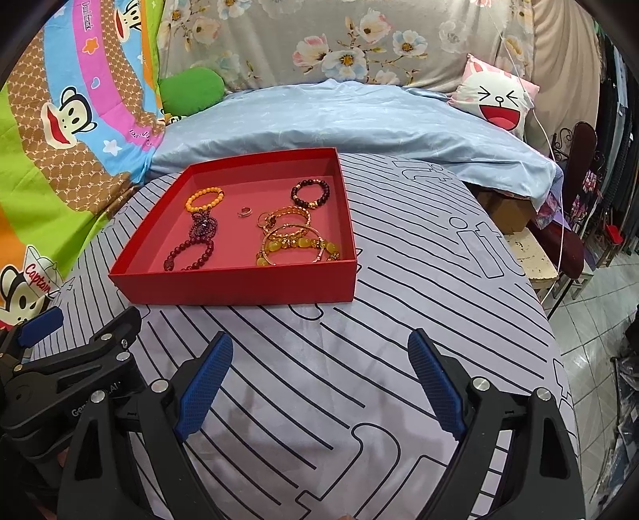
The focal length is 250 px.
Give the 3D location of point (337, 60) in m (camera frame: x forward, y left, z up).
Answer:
(0.883, -0.079, 1.012)

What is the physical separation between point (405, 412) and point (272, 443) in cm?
9.4

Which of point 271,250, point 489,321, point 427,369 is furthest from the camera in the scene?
point 271,250

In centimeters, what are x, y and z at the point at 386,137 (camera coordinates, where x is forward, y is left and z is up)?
(47.4, -14.3, 28.9)

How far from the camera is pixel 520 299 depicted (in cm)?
19.4

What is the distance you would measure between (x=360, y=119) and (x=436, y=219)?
393 millimetres

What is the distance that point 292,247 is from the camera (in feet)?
0.85

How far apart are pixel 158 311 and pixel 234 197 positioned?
203mm

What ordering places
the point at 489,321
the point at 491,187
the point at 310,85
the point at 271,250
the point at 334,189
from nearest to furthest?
the point at 489,321 → the point at 271,250 → the point at 334,189 → the point at 491,187 → the point at 310,85

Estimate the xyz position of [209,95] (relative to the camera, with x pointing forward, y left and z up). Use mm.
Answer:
(874, 527, 823)

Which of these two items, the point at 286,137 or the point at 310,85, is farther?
the point at 310,85

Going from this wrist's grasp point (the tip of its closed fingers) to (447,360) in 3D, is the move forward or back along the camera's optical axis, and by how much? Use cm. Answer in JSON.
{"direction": "back", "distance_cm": 4.6}

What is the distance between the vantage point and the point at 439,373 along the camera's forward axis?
0.08 m

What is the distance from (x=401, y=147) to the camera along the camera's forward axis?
1.578ft

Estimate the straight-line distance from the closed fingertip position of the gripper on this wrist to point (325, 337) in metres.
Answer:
0.06

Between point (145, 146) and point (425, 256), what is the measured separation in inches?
29.31

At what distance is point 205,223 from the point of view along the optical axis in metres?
0.29

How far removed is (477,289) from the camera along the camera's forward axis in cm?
20.8

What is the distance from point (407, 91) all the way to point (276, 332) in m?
1.27

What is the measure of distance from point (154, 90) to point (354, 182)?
98.6 centimetres

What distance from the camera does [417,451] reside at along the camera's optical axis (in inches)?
4.87

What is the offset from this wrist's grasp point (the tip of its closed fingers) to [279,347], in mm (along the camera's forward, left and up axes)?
(57, 33, -25)

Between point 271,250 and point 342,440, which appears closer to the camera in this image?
point 342,440

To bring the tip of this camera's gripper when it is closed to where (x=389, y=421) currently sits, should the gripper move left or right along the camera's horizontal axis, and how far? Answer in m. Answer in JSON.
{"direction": "right", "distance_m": 0.045}

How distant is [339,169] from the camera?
0.29 meters

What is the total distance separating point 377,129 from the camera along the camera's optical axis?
47.8cm

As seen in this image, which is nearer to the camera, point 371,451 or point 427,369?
point 427,369
